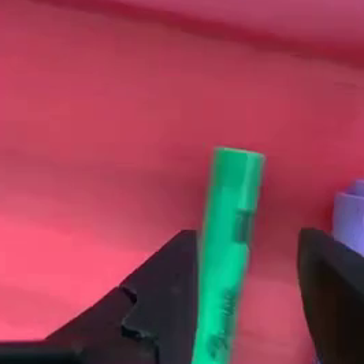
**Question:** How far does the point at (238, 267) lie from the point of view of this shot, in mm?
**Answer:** 155 millimetres

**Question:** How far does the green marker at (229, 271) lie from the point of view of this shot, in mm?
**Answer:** 155 millimetres

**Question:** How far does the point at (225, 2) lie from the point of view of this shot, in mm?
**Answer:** 143 millimetres

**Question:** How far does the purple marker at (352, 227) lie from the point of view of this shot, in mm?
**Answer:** 148 millimetres

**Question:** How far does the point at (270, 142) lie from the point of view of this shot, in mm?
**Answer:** 167 millimetres

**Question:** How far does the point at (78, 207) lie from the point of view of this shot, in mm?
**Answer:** 178 millimetres

